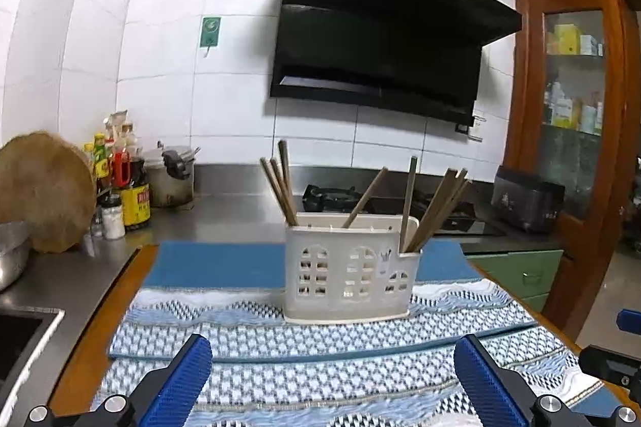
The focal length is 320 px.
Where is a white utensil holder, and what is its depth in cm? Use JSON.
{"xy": [344, 275], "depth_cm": 42.1}
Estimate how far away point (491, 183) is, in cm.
147.8
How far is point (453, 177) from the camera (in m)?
0.362
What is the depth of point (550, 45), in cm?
103.9
